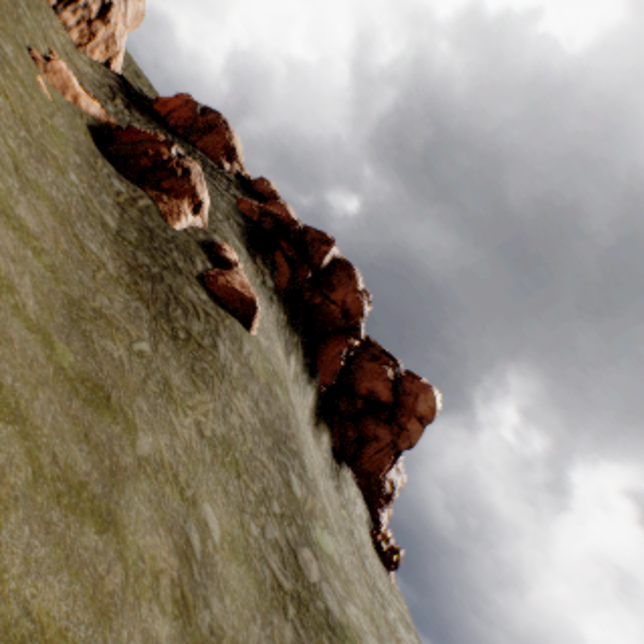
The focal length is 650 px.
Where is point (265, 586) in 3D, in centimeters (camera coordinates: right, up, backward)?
(-168, -764, -1832)

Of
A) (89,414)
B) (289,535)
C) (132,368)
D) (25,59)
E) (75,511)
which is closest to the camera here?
(75,511)

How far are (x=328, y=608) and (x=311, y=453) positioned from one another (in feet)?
32.5

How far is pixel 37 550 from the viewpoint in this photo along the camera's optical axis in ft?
30.4

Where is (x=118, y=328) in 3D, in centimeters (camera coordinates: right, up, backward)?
(-571, -18, -1731)

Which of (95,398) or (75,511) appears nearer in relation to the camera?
(75,511)

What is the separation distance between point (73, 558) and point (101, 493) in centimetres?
208

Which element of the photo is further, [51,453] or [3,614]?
[51,453]

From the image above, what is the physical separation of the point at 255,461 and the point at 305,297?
49.7 feet

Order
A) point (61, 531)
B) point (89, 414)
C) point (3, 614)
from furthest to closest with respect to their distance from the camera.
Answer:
1. point (89, 414)
2. point (61, 531)
3. point (3, 614)

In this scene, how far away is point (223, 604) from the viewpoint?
50.6 ft

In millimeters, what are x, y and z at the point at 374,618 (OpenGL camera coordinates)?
(2318, -14111, -30997)

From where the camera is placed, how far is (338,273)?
3787cm

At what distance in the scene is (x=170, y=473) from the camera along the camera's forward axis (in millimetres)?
15813

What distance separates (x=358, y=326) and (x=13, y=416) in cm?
2797

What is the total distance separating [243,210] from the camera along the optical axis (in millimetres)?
35423

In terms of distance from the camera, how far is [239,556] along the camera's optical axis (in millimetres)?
17650

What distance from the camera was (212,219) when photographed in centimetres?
3091

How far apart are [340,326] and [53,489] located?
88.5ft

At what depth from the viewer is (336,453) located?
39496mm

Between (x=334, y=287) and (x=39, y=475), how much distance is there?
90.0 ft

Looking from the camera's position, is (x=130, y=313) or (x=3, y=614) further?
(x=130, y=313)

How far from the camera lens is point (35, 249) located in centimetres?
1505
